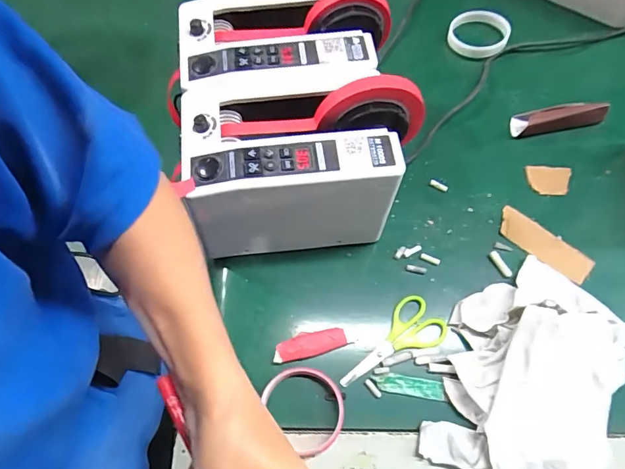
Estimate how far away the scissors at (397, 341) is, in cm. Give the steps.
Opposite edges: (340, 381), (447, 332)
Actual size parallel to the image plane ≈ 12.9 cm
Size in pixels = √((447 − 340)² + (381 − 332)²) = 118 px
Focal length ≈ 440 px
Depth = focal length × actual size ÷ size in pixels = 440 × 12.9 ÷ 118 = 48.1 cm
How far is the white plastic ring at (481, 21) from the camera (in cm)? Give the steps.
Opposite edges: (446, 35), (510, 35)
Actual size parallel to the image plane ≈ 9.4 cm
Size in pixels = 510 − 446 = 64 px
Depth = focal length × actual size ÷ size in pixels = 440 × 9.4 ÷ 64 = 64.6 cm
